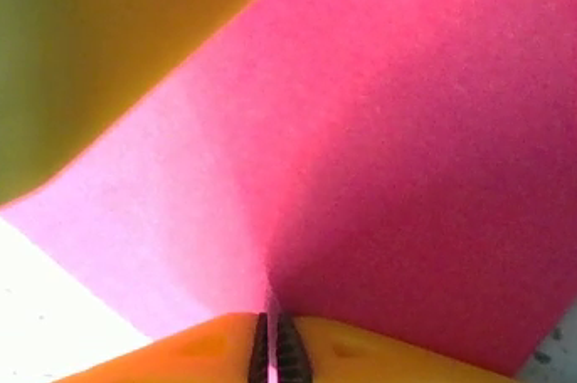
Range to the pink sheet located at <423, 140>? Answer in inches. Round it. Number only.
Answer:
3
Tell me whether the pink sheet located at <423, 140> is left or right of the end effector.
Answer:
right
